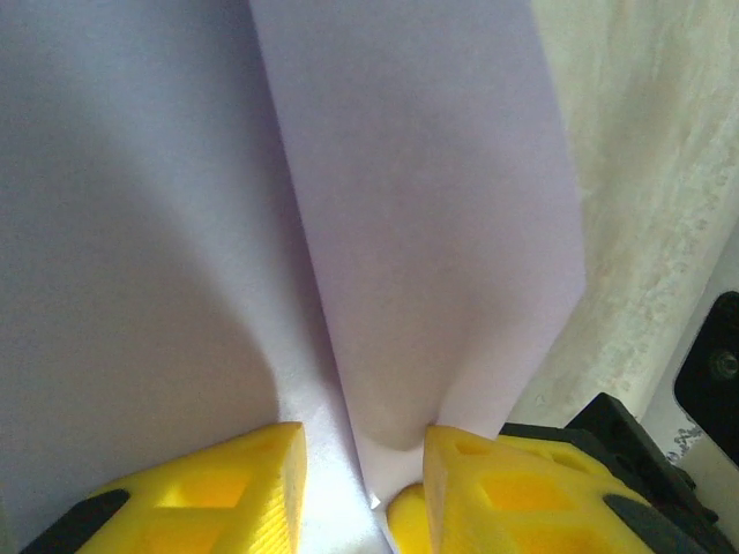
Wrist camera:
Operator: I need the approach-axis distance from the fingertips to the pale lavender paper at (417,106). Answer in cm. A rough figure will do.
Robot: About 2 cm
Operator: How far laterally do the gripper fingers have to travel to be aligned with the pale lavender paper (cm)? A rough figure will do.
Robot: Right 1 cm
